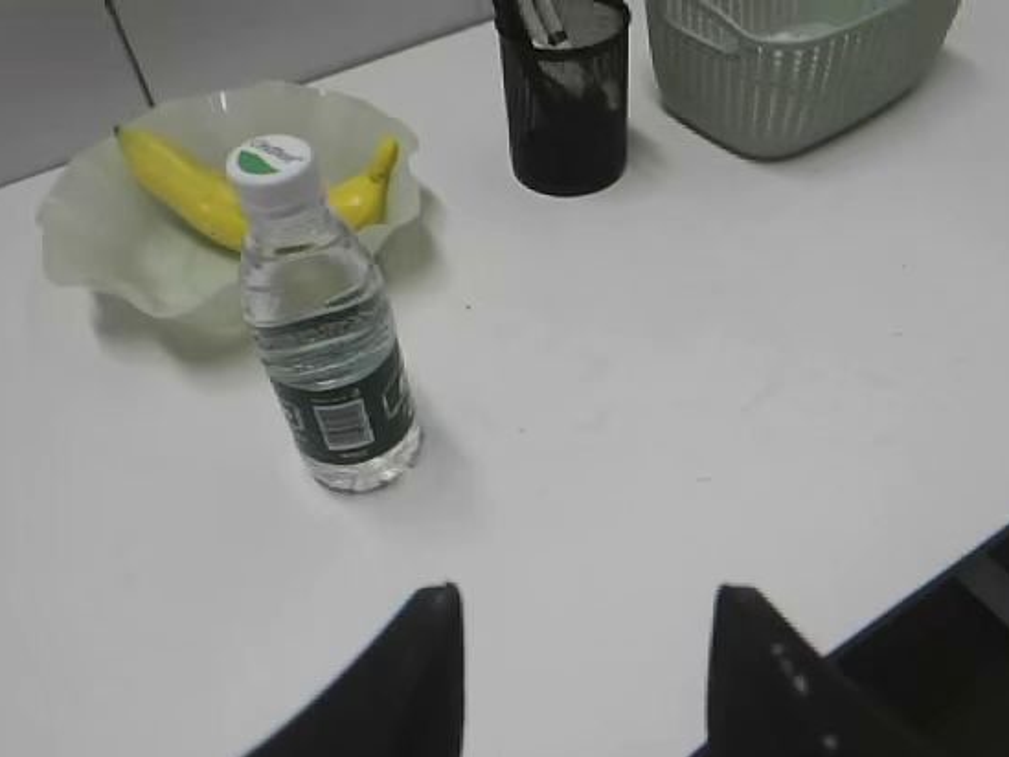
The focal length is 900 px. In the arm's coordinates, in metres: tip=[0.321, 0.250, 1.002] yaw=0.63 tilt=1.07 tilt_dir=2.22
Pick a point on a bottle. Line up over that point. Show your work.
Bottle: at (317, 311)
Going straight down, the gripper lands: below the image
Error right in the image ≈ -0.105 m
Error up in the image ≈ 0.203 m
Image right, in the arm's axes = (cos(yaw), sin(yaw)) = (cos(0.63), sin(0.63)) = (0.808, 0.589)
Image up, in the arm's axes = (-sin(yaw), cos(yaw)) = (-0.589, 0.808)
Move = error right × image right + error up × image up = -0.105 × (0.808, 0.589) + 0.203 × (-0.589, 0.808) = (-0.204, 0.102) m
Target = tip + move = (0.321, 0.250) + (-0.204, 0.102) = (0.117, 0.352) m
Distance to move = √((-0.204)² + 0.102²) = 0.228 m
Already lined up (within 0.02 m)? 0.228 ≥ 0.02, so no
